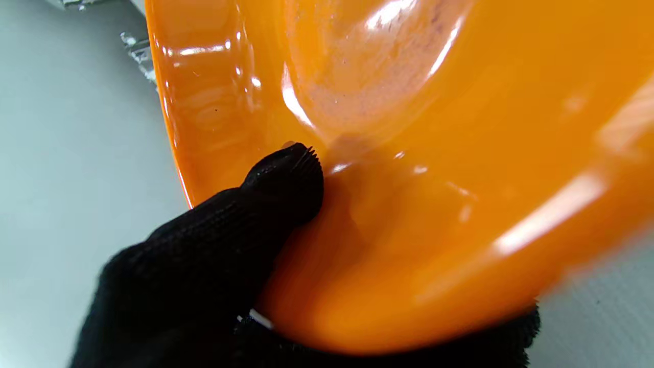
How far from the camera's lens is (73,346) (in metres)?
0.284

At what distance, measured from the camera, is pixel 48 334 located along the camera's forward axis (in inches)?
11.12

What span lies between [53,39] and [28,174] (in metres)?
0.204

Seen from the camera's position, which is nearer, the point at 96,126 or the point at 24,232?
the point at 24,232

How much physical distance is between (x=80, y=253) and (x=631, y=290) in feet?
1.575

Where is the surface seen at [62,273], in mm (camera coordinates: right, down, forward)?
(-279, 85, 299)

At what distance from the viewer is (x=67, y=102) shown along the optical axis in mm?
356

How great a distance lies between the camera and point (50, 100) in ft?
1.149

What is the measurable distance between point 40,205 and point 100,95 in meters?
0.159

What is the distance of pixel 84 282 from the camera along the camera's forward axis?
303 mm

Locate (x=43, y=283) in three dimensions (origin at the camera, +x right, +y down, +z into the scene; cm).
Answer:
(-29.3, 9.3, 29.2)

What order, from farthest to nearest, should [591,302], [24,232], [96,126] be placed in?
[96,126] > [24,232] > [591,302]

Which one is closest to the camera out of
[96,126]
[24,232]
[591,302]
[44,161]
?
[591,302]

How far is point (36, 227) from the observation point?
30.4 cm

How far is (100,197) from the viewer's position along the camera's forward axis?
1.085 feet

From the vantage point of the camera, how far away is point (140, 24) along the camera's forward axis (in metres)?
0.423

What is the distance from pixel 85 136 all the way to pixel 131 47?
6.03 inches

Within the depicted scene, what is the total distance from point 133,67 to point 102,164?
0.508 ft

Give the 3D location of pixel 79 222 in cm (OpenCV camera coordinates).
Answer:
(-27.4, 3.0, 31.7)

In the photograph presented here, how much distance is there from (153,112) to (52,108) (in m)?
0.115

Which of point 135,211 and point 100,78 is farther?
point 100,78

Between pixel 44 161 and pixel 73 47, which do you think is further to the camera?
pixel 73 47

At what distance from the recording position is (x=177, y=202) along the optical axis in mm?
353
